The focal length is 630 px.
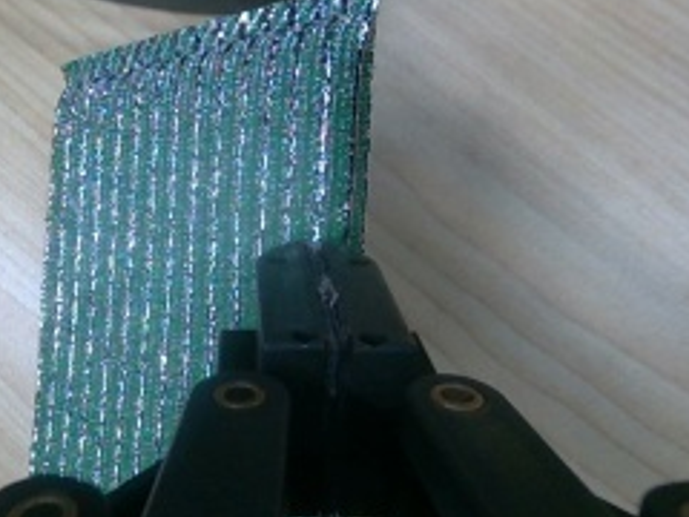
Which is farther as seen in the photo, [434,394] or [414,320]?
[414,320]

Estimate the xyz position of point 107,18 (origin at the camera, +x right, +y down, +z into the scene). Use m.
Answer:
(-0.075, -0.077, 0.191)

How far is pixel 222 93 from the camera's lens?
13.6 centimetres

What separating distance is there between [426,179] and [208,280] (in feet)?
0.26

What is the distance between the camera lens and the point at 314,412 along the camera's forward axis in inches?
3.19

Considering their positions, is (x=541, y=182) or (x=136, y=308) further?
(x=541, y=182)

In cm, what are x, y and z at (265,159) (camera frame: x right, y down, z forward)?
(-1.7, -2.1, 13.0)

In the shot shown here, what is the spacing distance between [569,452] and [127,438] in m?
0.12

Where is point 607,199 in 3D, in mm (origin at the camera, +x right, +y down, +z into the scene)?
(74, -17, 191)

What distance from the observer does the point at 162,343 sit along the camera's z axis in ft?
0.47

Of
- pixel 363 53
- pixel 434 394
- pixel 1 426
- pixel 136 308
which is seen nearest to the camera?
pixel 434 394

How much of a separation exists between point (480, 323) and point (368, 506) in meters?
0.11

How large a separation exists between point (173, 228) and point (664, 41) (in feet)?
0.50

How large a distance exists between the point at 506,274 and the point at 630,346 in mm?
39

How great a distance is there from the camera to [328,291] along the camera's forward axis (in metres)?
0.10

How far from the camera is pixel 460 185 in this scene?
0.19 m

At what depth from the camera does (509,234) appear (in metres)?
0.19

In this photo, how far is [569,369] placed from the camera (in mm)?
187

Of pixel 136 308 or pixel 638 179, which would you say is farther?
pixel 638 179

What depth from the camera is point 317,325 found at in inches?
3.37

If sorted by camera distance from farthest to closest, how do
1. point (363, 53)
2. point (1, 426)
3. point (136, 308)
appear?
point (1, 426) → point (136, 308) → point (363, 53)

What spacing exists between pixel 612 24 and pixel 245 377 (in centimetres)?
17.0

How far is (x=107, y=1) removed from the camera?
0.19m
